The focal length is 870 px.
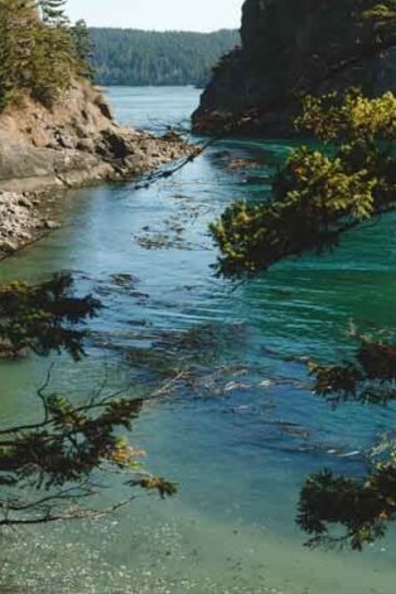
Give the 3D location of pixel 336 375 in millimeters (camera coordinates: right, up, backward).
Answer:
(834, -463, -5453)

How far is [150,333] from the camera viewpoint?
55.5 feet

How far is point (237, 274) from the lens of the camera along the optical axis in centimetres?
527

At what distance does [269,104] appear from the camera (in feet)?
16.0

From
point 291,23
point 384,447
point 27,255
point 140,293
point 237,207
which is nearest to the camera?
point 237,207

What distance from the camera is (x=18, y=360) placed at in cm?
1517

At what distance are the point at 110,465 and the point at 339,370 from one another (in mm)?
6863

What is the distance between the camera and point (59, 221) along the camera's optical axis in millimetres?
26941

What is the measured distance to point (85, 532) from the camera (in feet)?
33.4

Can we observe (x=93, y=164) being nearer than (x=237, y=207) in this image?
No

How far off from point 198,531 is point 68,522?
1.52 meters

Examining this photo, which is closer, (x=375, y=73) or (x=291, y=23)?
(x=375, y=73)

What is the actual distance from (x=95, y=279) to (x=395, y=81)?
36486mm

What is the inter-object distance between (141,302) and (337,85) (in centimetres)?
3596

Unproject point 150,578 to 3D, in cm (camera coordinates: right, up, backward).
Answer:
(-50, -286, -936)

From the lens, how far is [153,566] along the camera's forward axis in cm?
955

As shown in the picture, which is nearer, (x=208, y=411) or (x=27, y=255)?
(x=208, y=411)

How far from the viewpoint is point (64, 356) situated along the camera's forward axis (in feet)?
52.8

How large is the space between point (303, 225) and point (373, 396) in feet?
4.29

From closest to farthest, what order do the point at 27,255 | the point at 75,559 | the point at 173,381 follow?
the point at 75,559 < the point at 173,381 < the point at 27,255

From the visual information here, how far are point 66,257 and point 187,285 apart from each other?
3937 millimetres

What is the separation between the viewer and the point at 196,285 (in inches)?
803

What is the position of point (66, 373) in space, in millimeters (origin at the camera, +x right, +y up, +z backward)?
(-2238, -1282, -14890)
